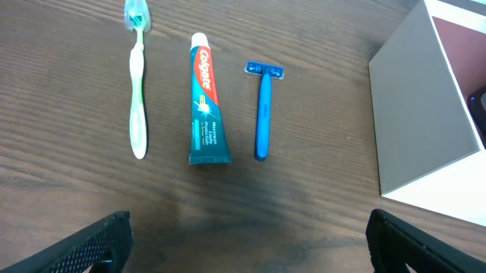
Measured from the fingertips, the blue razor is two hundred four millimetres away.
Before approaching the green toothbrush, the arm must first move one hundred thirteen millimetres to the left and seventy-four millimetres up.
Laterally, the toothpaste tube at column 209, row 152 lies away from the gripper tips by twenty-eight millimetres to the left.
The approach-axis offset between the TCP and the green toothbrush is two hundred eighteen millimetres.
